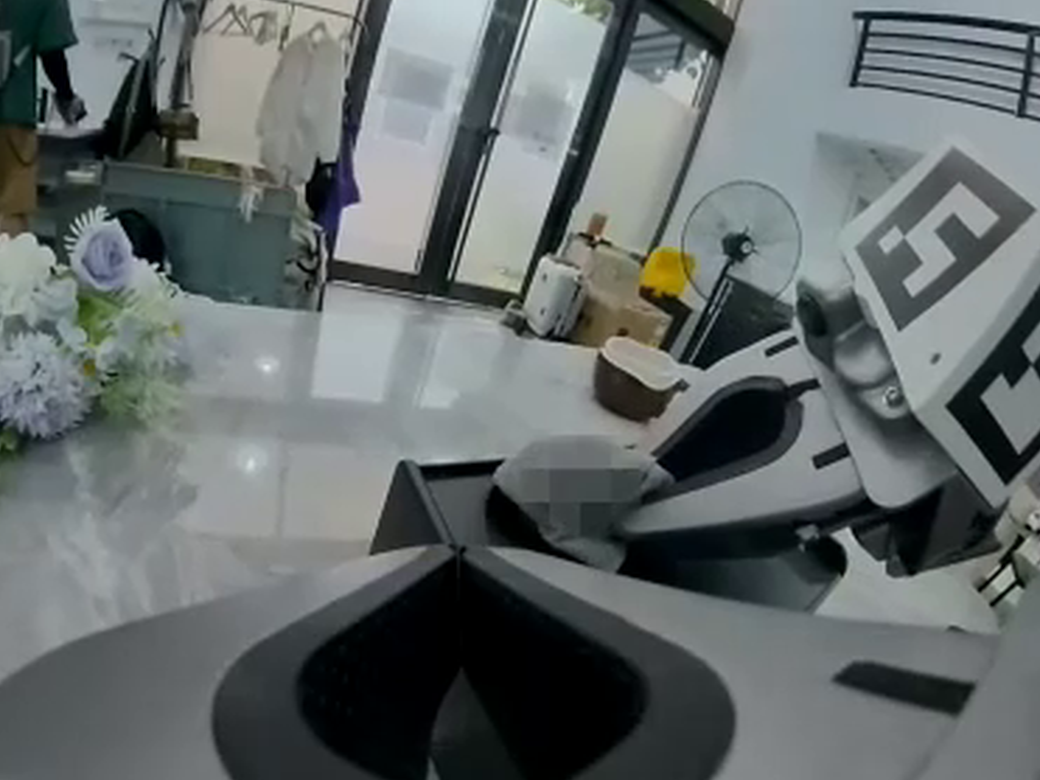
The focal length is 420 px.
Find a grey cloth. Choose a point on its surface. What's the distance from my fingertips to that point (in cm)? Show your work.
Where the fingertips would meet: pixel (488, 539), depth ≈ 11.0 cm
Grey cloth: pixel (576, 489), depth ≈ 17.0 cm
Forward = object depth - fingertip depth = 17.0 - 11.0 = 6.0 cm
Right of the fingertips ≈ 4.1 cm
Down from the fingertips ≈ 0.8 cm
Total distance = √(forward² + right² + down²) = √(6.0² + 4.1² + 0.8²) = 7.3 cm
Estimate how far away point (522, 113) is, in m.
2.584
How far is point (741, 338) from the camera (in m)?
2.881
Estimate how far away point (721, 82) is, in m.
2.789
